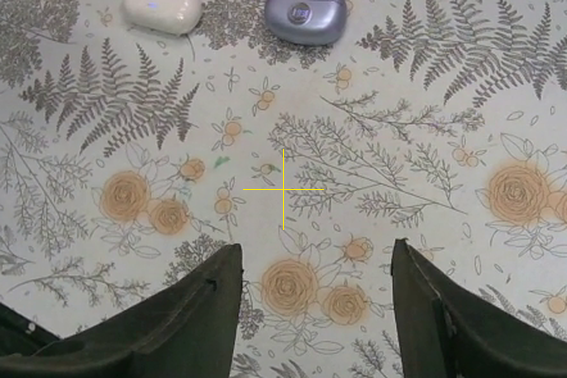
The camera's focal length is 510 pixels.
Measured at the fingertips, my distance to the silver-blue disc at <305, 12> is 269 millimetres.
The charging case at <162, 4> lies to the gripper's left.
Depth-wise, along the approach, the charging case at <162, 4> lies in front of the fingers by 284 millimetres.
